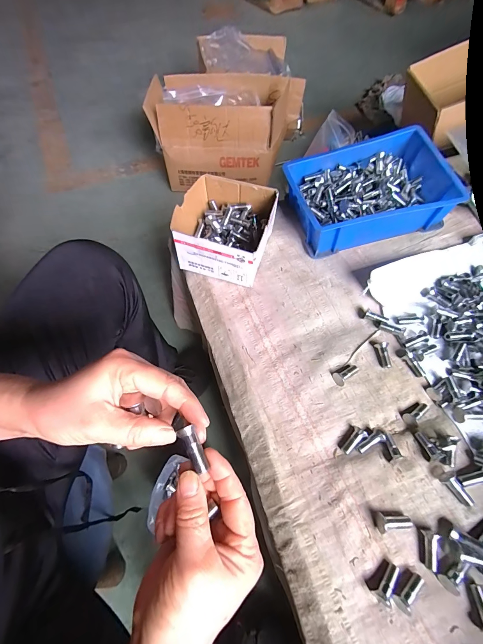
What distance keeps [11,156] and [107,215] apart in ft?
1.92

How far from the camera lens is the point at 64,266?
37.9cm

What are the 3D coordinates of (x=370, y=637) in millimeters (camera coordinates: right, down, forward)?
(123, 301, 287)

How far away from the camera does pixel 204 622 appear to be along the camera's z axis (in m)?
0.17

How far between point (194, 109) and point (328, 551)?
105.1 cm

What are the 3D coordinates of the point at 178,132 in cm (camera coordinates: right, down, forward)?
(-19.3, -58.0, 91.8)

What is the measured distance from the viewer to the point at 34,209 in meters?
1.11

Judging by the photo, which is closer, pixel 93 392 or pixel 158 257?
pixel 93 392

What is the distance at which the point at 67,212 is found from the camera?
1097 mm

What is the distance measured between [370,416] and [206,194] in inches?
17.24

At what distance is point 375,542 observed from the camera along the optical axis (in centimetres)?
32.4

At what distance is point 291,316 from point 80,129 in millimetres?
1441

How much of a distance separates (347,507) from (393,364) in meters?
0.20

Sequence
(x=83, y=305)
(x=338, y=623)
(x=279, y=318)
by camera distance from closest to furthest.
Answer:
(x=338, y=623)
(x=83, y=305)
(x=279, y=318)

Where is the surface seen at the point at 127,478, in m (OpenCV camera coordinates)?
(-0.241, 0.331, 0.637)

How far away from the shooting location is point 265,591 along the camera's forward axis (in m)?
0.50

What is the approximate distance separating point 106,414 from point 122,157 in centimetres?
140.9

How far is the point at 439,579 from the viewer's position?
0.30 metres

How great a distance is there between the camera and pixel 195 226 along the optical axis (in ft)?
1.71

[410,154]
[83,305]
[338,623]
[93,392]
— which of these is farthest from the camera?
[410,154]

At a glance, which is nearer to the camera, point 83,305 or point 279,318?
point 83,305

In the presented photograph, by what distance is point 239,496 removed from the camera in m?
0.21

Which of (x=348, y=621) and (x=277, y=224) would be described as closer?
(x=348, y=621)
